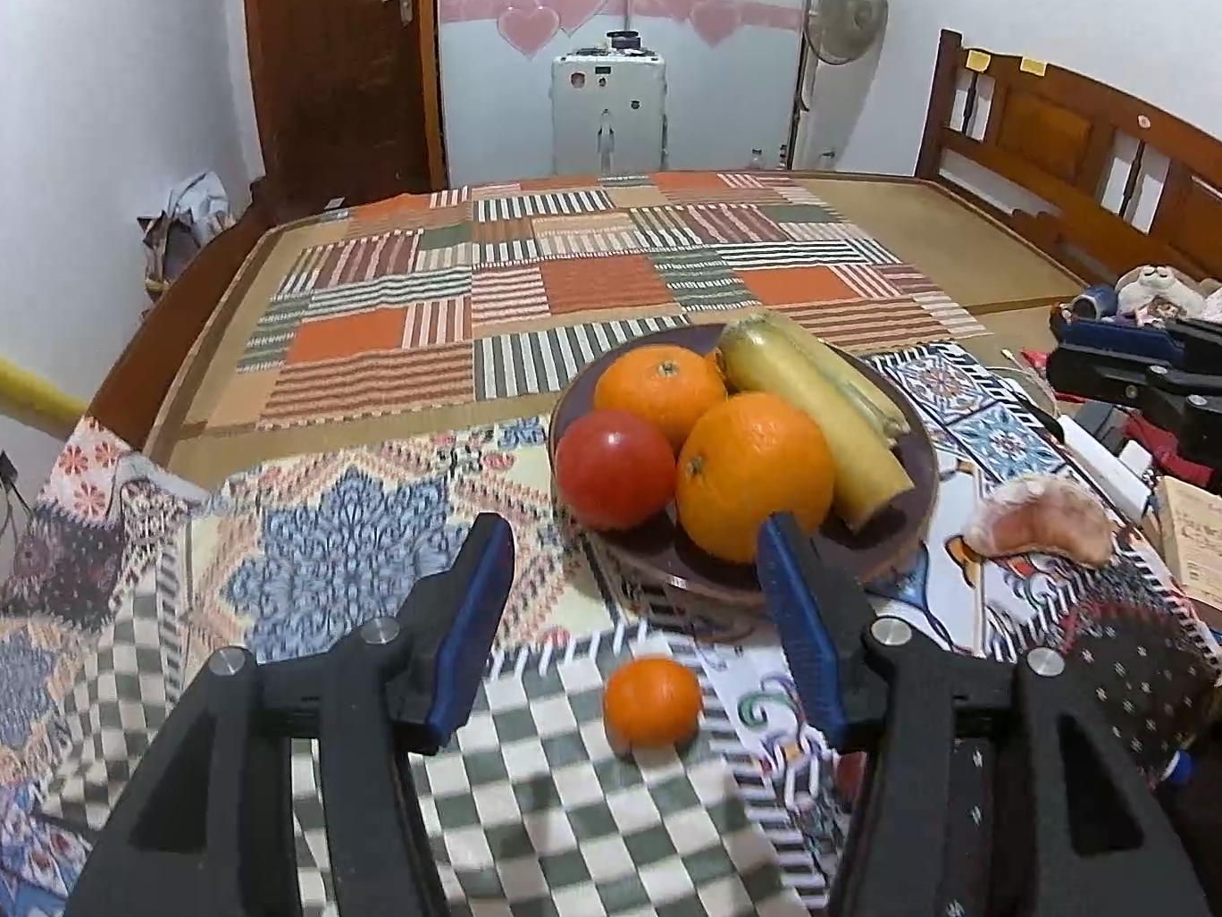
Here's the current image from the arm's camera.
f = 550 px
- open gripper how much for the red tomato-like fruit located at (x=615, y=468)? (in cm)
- 4.7 cm
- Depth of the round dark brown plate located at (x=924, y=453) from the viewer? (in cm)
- 25.6 cm
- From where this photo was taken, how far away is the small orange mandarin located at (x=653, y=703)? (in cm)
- 15.8 cm
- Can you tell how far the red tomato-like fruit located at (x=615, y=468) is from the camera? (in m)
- 0.204 m
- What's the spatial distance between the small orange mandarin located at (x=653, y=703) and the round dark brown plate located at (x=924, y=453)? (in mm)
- 187 mm
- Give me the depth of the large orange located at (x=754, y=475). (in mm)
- 189 mm
